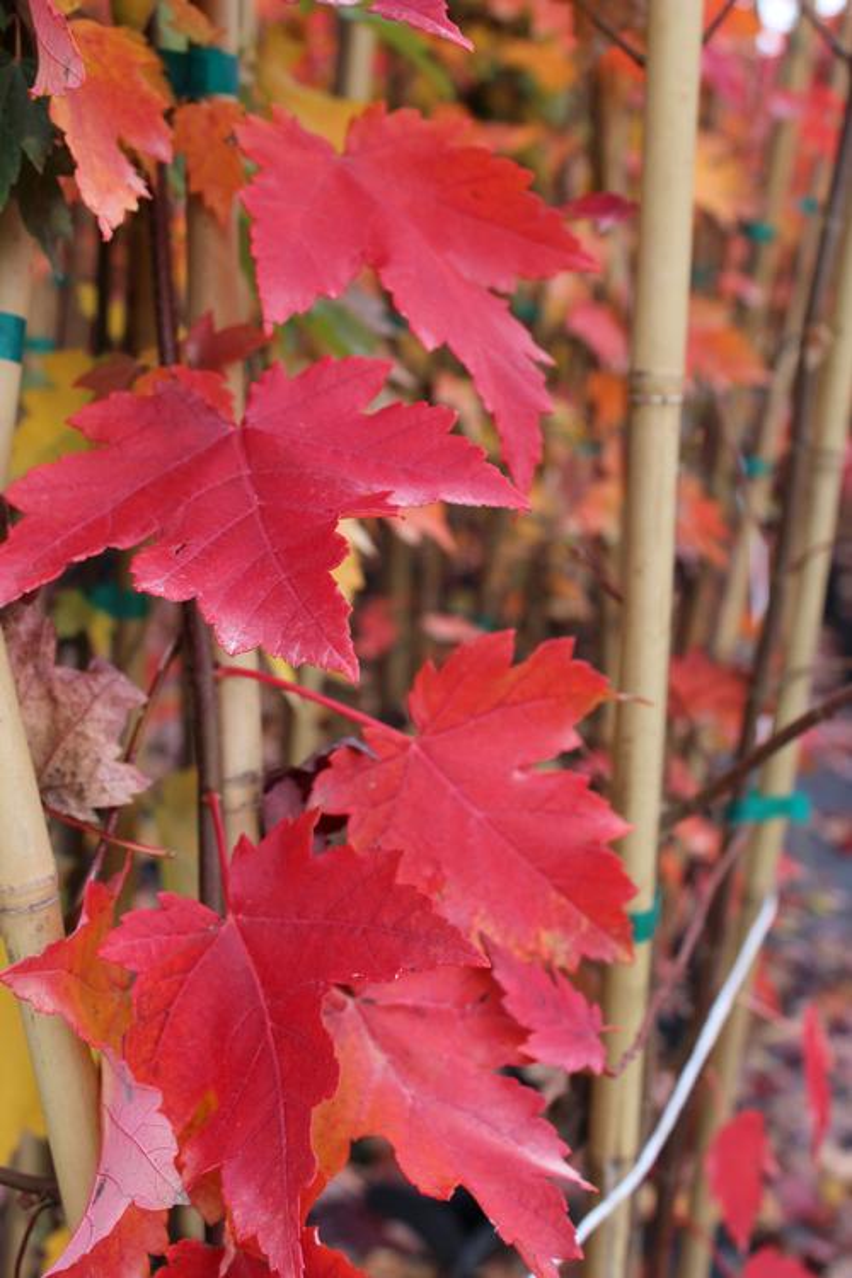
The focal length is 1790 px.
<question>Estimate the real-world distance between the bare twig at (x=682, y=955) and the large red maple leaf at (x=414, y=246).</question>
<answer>The distance is about 207 millimetres.</answer>
